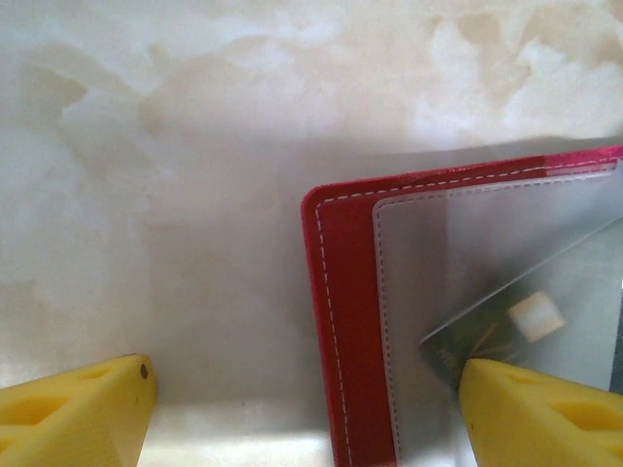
distance from camera to the red card holder at (346, 293): 3.5 inches
the point at (368, 167) distance from lens: 3.6 inches
estimated depth of the point at (303, 58): 3.4 inches
the point at (145, 187) z distance from camera: 3.5 inches
real distance the point at (529, 357) to the red card holder at (346, 293): 2.0 inches
